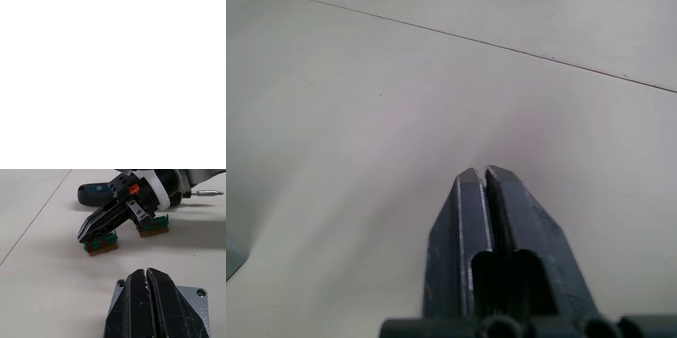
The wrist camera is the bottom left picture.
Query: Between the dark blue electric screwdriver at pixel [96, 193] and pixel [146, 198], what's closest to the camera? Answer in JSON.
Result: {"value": "pixel [146, 198]"}
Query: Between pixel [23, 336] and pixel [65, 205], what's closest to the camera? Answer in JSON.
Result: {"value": "pixel [23, 336]"}
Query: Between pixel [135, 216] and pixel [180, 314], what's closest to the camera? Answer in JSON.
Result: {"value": "pixel [180, 314]"}
